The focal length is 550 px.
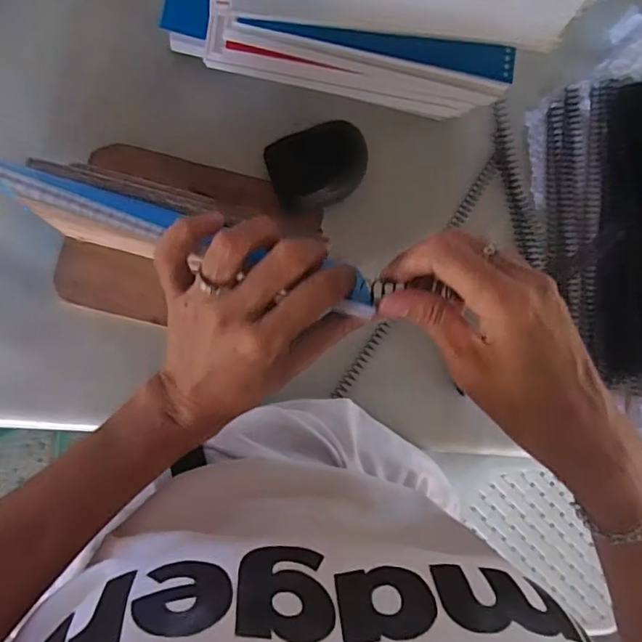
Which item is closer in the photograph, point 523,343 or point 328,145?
point 523,343

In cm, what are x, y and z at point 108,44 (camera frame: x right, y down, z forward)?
(-17.3, -22.5, 44.4)

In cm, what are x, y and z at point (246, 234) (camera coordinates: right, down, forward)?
(-3.5, -4.0, 25.3)

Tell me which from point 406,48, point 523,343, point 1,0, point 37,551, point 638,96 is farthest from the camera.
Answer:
point 638,96

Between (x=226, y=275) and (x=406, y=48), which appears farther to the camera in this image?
(x=406, y=48)

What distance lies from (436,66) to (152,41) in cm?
23.6

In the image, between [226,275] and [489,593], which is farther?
[226,275]

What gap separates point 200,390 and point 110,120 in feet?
0.89

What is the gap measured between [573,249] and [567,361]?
0.29 metres

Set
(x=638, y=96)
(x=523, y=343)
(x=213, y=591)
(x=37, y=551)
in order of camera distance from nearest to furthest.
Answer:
(x=213, y=591)
(x=523, y=343)
(x=37, y=551)
(x=638, y=96)

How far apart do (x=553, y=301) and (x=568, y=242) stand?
0.29m

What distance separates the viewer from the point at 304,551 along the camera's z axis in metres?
0.24

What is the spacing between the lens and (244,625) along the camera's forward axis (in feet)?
0.67

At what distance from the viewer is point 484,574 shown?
0.766 feet

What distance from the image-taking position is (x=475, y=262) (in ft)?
0.82

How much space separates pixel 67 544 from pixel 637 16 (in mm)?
604

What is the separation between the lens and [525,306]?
24.3cm

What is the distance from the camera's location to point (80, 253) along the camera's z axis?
43.9 cm

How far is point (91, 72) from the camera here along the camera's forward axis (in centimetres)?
44.4

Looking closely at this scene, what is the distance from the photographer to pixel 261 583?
0.22m

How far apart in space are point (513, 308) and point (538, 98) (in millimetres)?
362

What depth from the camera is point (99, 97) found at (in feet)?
1.46

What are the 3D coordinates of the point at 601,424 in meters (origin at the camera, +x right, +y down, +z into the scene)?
(0.131, 0.048, 0.254)
